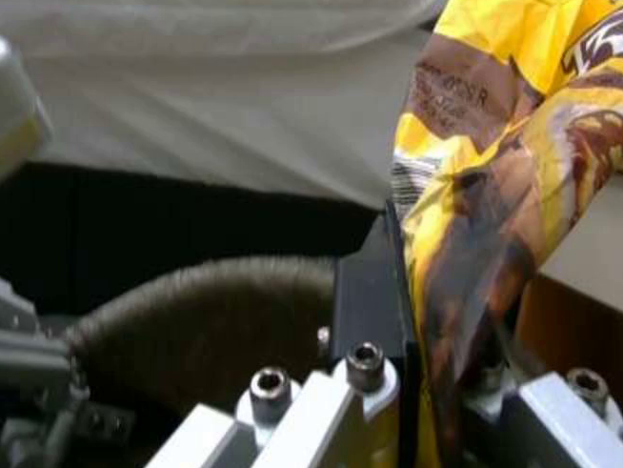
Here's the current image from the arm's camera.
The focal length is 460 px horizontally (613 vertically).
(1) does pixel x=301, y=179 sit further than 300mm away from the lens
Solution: yep
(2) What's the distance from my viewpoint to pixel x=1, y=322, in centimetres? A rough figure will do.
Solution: ~18cm
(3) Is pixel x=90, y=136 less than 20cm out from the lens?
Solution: nope
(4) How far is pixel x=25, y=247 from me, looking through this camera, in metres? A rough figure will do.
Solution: ~0.54m
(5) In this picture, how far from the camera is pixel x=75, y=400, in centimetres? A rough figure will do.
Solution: ~18cm
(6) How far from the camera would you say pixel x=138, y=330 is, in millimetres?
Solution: ~189mm
